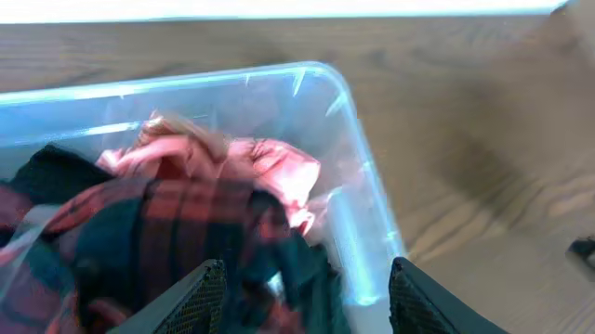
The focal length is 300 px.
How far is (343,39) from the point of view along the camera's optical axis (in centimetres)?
42.0

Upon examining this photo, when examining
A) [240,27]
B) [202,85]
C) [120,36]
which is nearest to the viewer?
[202,85]

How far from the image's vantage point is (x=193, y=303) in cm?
7.4

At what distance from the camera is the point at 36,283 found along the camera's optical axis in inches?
4.61

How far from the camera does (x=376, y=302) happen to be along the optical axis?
0.210 m

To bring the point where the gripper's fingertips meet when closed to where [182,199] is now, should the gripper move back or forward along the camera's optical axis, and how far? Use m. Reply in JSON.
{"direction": "forward", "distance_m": 0.048}

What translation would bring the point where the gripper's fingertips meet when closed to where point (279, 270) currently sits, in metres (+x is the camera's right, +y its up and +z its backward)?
(-0.010, -0.023, -0.072)

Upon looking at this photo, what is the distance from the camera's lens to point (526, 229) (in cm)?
40.5

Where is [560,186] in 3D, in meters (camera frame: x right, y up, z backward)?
(0.387, -0.027, -0.444)

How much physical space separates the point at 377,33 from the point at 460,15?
0.176 metres

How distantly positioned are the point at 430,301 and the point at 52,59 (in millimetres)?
405

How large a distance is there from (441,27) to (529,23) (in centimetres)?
20.5

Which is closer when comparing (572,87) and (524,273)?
(524,273)

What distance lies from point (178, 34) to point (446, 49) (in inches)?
15.39

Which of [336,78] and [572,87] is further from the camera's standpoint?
[572,87]

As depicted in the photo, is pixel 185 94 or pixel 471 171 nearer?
pixel 185 94

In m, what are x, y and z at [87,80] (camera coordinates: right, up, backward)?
(-0.224, 0.093, -0.316)

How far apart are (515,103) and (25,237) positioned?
0.589 metres

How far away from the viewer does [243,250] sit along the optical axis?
0.152 meters

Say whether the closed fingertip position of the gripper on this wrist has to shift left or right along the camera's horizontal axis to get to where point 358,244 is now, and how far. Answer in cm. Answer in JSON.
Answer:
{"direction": "right", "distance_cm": 4.3}

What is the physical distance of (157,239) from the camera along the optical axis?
0.130m

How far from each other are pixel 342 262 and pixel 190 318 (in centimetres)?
16.9

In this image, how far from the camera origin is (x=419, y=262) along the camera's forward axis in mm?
351

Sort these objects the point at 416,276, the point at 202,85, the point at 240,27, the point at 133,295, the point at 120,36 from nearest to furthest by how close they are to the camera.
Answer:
the point at 416,276 < the point at 133,295 < the point at 202,85 < the point at 120,36 < the point at 240,27

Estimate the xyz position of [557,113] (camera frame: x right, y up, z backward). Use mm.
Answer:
(423, 89, -491)

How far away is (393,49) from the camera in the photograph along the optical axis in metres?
0.439

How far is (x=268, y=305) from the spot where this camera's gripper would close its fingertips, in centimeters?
8.2
